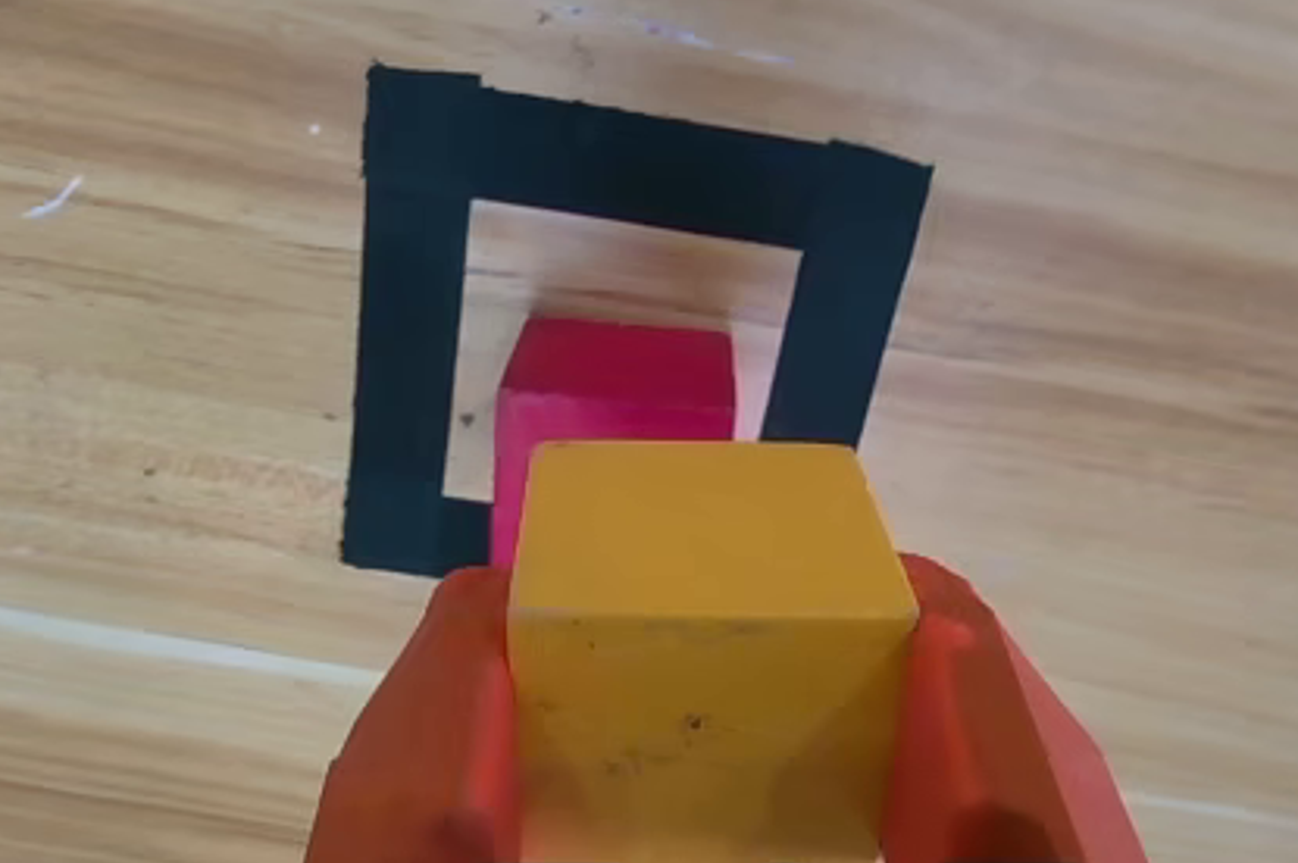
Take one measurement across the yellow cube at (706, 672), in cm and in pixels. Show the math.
Real size ~ 3.9 cm
Edge pixels: (514, 672), (902, 672)
Apparent size = 902 - 514 = 388 px
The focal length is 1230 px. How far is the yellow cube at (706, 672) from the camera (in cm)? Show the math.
Depth = focal length * real size / apparent size = 1230 * 3.9 / 388 = 12.4 cm
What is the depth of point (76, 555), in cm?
26.7
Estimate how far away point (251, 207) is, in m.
0.230
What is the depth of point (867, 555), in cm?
12.9
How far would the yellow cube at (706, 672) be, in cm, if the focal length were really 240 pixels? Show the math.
Depth = focal length * real size / apparent size = 240 * 3.9 / 388 = 2.4 cm
